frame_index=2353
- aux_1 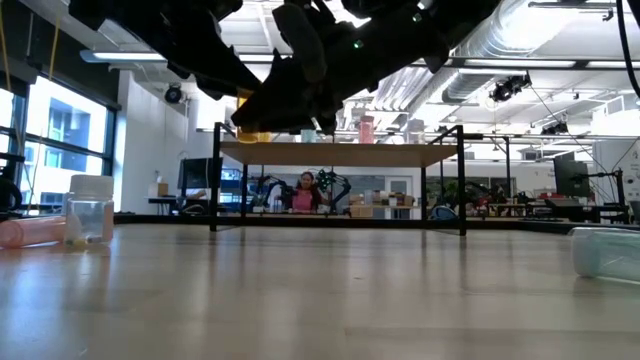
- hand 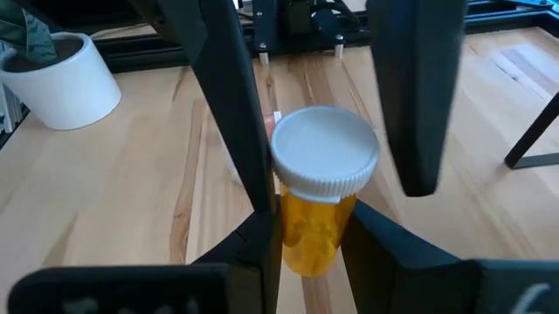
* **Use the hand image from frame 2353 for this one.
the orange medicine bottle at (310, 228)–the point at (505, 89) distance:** 37 cm
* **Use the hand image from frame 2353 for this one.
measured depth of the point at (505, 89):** 33 cm
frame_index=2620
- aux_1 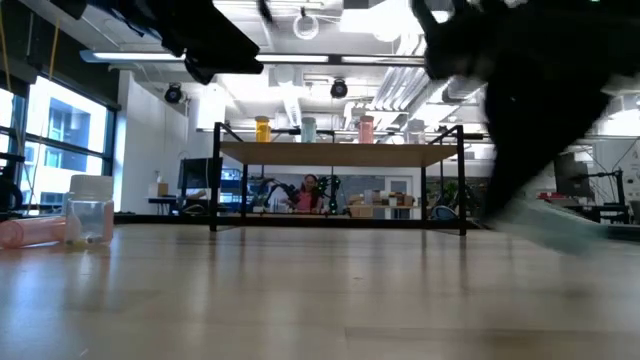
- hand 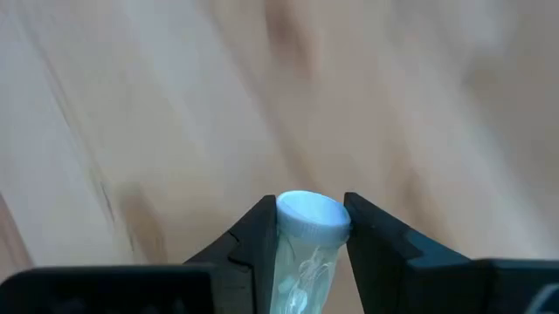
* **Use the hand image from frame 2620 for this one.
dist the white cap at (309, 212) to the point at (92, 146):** 11 cm
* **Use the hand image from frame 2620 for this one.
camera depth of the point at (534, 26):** 16 cm
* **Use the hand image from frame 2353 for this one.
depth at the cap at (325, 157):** 7 cm
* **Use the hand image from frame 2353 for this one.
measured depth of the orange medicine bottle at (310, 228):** 8 cm
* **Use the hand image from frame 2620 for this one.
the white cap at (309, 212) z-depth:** 9 cm
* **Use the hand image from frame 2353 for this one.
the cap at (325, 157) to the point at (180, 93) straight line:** 34 cm
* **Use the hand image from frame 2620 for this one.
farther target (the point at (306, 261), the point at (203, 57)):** The point at (203, 57)
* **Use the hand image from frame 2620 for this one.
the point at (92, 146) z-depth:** 14 cm
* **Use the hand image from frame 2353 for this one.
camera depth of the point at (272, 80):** 37 cm
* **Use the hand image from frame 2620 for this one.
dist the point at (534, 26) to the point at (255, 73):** 16 cm
